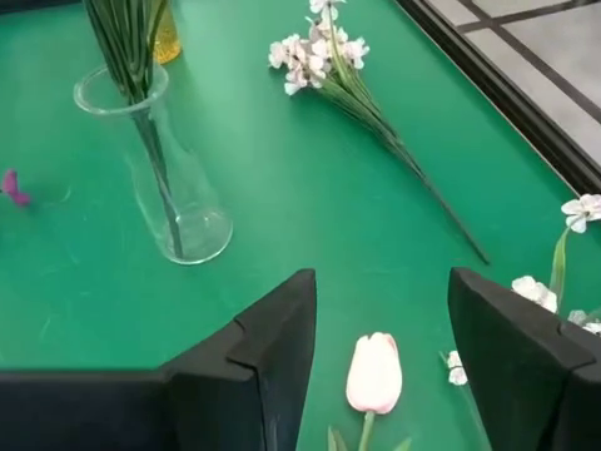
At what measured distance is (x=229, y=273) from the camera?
0.309 metres

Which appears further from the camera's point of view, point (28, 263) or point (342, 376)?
point (28, 263)

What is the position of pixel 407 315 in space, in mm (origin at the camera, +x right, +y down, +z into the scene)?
(76, 64, 282)

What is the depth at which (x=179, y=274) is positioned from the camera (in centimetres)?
31.1

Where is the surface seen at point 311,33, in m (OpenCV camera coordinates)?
(0.012, -0.197, 0.413)

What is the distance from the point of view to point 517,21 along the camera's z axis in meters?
1.944

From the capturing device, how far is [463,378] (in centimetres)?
25.0

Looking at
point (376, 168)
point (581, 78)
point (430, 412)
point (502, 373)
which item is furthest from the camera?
point (581, 78)

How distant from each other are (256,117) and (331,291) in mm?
201

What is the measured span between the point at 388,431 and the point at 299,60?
1.083 ft

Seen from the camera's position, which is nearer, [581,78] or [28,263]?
[28,263]

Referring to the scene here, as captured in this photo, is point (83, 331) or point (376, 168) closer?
point (83, 331)

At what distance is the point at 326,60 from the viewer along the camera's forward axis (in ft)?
1.289

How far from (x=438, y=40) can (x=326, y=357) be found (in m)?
0.390

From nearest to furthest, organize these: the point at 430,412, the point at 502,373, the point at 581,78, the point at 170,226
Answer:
the point at 502,373, the point at 430,412, the point at 170,226, the point at 581,78

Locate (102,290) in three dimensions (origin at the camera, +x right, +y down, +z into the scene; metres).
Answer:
(-0.143, 0.047, 0.308)

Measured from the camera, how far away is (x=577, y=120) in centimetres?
154.1

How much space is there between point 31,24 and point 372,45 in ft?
1.359

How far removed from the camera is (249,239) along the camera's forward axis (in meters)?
0.325

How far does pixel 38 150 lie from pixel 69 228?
4.15 inches

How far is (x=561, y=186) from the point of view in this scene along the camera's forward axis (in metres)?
0.337

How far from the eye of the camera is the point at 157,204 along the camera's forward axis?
0.275 meters

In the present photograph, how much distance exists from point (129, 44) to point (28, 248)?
0.683 feet
